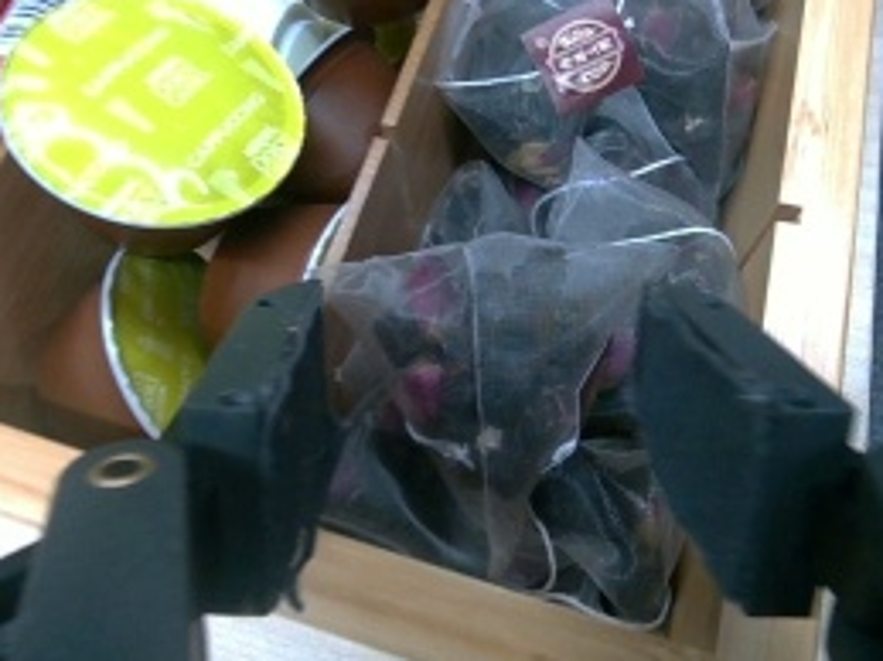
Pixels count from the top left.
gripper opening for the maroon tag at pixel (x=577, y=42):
2cm
